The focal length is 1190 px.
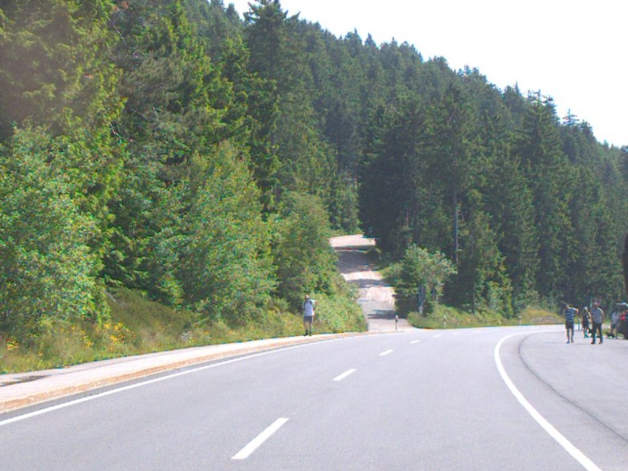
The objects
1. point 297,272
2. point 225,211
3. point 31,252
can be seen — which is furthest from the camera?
point 297,272

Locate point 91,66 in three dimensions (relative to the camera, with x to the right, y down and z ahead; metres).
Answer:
(-7.83, -5.66, 41.73)

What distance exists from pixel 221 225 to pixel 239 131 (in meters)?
17.3

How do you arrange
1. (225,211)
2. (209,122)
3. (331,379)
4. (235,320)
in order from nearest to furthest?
(331,379)
(225,211)
(235,320)
(209,122)

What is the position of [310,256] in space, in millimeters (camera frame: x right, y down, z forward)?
(-218, 1126, 66054)

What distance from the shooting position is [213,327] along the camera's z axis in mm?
46061

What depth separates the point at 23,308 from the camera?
83.9 feet

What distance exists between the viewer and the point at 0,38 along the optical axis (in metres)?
32.5

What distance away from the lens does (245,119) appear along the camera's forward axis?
64.9 meters

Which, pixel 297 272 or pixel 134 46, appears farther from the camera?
pixel 297 272

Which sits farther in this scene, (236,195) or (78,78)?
(236,195)

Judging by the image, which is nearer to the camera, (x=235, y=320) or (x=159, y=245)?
(x=159, y=245)

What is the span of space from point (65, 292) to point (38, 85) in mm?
7825

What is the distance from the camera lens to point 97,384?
20390 mm

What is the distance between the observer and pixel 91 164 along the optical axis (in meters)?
33.6

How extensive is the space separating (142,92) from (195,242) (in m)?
6.08

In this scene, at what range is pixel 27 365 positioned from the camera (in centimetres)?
2476

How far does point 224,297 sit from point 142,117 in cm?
844

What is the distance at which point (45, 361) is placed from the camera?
2583 centimetres

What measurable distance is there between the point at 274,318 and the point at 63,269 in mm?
29344

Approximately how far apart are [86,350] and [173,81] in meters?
19.9

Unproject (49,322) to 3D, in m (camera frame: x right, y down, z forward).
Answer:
(-6.78, 2.12, 30.11)

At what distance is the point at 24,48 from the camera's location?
32.9m
